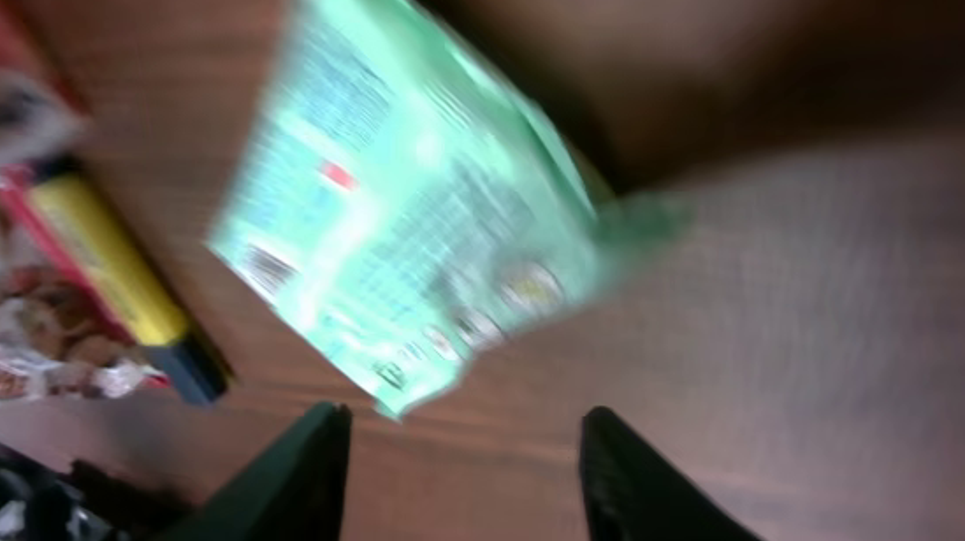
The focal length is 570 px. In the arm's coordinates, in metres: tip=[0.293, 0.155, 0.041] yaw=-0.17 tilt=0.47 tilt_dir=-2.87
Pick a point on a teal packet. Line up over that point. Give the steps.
Teal packet: pixel (424, 229)
Where the gripper would land: (525, 326)
Offset right in the picture ≈ -0.021 m
Offset up in the picture ≈ 0.018 m
Picture right, in the arm's axes = (cos(yaw), sin(yaw)) = (cos(-0.17), sin(-0.17)) = (0.986, -0.169)
Picture up, in the arm's axes = (-sin(yaw), cos(yaw)) = (0.169, 0.986)
Move = offset right × picture right + offset up × picture up = -0.021 × (0.986, -0.169) + 0.018 × (0.169, 0.986) = (-0.018, 0.021) m
Target = tip + move = (0.293, 0.155) + (-0.018, 0.021) = (0.275, 0.176) m
Length of the move = √((-0.018)² + 0.021²) = 0.028 m
Lined up to begin with (within 0.02 m)? 0.028 ≥ 0.02, so no
